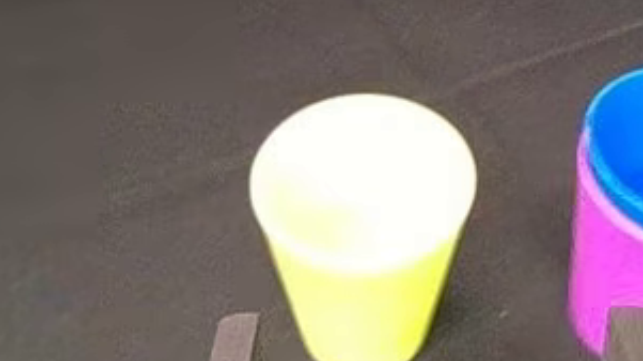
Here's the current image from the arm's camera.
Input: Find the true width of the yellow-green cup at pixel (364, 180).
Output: 2.3 inches
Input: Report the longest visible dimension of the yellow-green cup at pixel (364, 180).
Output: 3.5 inches
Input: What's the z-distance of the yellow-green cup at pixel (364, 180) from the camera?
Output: 10.9 inches
